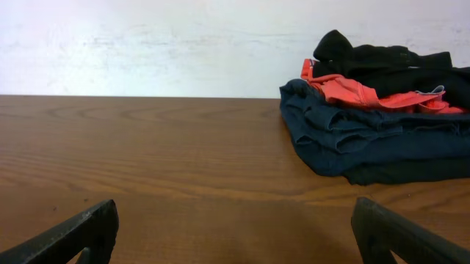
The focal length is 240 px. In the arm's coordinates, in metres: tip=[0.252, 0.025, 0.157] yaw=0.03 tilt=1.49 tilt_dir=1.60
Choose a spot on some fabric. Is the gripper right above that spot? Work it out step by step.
Fabric: at (436, 169)
Where the gripper would land: below the image
Offset right in the image ≈ 0.279 m
Offset up in the image ≈ 0.201 m
Image right, in the arm's axes = (cos(yaw), sin(yaw)) = (cos(0.03), sin(0.03)) = (1.000, 0.030)
Image up, in the arm's axes = (-sin(yaw), cos(yaw)) = (-0.030, 1.000)
Move = offset right × image right + offset up × image up = 0.279 × (1.000, 0.030) + 0.201 × (-0.030, 1.000) = (0.273, 0.209) m
Goal = tip + move = (0.252, 0.025) + (0.273, 0.209) = (0.525, 0.234) m
Distance to move = √(0.273² + 0.209²) = 0.344 m
Lined up (within 0.02 m)? 0.344 ≥ 0.02, so no
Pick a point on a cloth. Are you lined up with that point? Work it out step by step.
Cloth: at (346, 138)
Where the gripper would land: below the image
Offset right in the image ≈ 0.153 m
Offset up in the image ≈ 0.222 m
Image right, in the arm's axes = (cos(yaw), sin(yaw)) = (cos(0.03), sin(0.03)) = (1.000, 0.030)
Image up, in the arm's axes = (-sin(yaw), cos(yaw)) = (-0.030, 1.000)
Move = offset right × image right + offset up × image up = 0.153 × (1.000, 0.030) + 0.222 × (-0.030, 1.000) = (0.146, 0.227) m
Goal = tip + move = (0.252, 0.025) + (0.146, 0.227) = (0.398, 0.252) m
Distance to move = √(0.146² + 0.227²) = 0.270 m
Lined up (within 0.02 m)? 0.270 ≥ 0.02, so no
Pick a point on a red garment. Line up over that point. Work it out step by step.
Red garment: at (341, 90)
Where the gripper would land: below the image
Offset right in the image ≈ 0.160 m
Offset up in the image ≈ 0.278 m
Image right, in the arm's axes = (cos(yaw), sin(yaw)) = (cos(0.03), sin(0.03)) = (1.000, 0.030)
Image up, in the arm's axes = (-sin(yaw), cos(yaw)) = (-0.030, 1.000)
Move = offset right × image right + offset up × image up = 0.160 × (1.000, 0.030) + 0.278 × (-0.030, 1.000) = (0.152, 0.283) m
Goal = tip + move = (0.252, 0.025) + (0.152, 0.283) = (0.404, 0.308) m
Distance to move = √(0.152² + 0.283²) = 0.321 m
Lined up before moving (within 0.02 m)? 0.321 ≥ 0.02, so no
